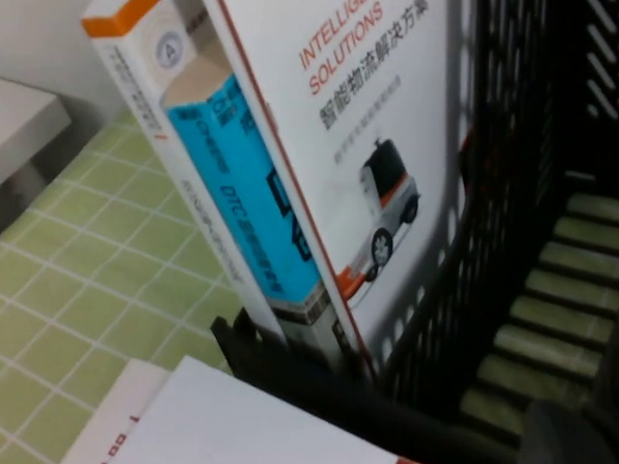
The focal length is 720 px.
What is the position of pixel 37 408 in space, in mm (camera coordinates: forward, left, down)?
(480, 183, 119)

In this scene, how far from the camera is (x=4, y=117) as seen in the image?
75.6 cm

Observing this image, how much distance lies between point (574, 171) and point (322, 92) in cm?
28.3

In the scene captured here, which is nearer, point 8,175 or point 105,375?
point 105,375

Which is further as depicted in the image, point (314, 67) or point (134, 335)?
point (134, 335)

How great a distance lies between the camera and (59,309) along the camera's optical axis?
53.9 cm

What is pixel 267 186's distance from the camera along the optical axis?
28.0cm

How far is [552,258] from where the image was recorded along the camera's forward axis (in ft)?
1.585

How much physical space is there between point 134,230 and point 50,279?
7.5 centimetres

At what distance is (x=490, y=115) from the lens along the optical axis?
379mm

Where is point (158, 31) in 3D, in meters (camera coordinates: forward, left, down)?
(0.254, 0.053, -0.070)

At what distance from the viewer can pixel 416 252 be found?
0.371m

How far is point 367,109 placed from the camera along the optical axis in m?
0.305

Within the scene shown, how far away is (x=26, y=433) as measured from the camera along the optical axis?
1.533ft

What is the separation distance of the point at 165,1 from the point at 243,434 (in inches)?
6.92

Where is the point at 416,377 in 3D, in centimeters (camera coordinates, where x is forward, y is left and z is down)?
(38.5, -5.7, 7.8)

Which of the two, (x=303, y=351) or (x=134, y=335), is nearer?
(x=303, y=351)

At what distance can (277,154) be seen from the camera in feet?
0.881

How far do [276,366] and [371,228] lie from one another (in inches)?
3.12

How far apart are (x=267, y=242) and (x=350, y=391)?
7.8 cm

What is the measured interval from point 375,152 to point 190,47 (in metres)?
0.094

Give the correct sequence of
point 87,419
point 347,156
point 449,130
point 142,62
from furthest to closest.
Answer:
point 87,419
point 449,130
point 347,156
point 142,62

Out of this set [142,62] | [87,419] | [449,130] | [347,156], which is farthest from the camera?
[87,419]
